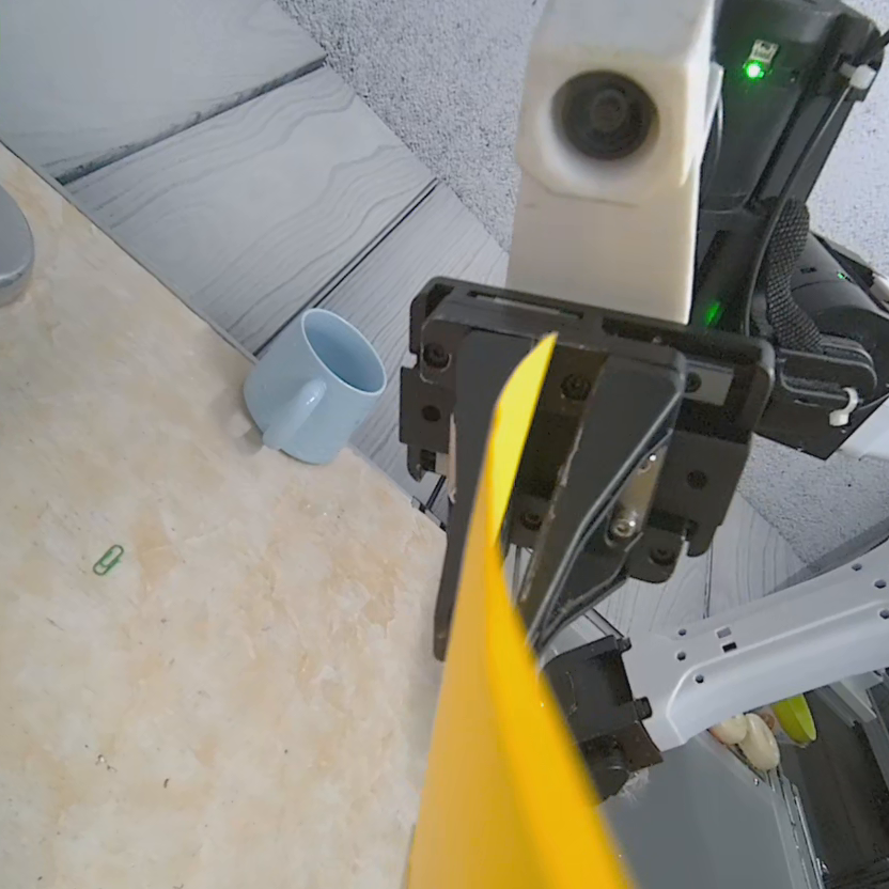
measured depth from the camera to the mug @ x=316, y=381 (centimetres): 57.0
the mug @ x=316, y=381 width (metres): 0.099
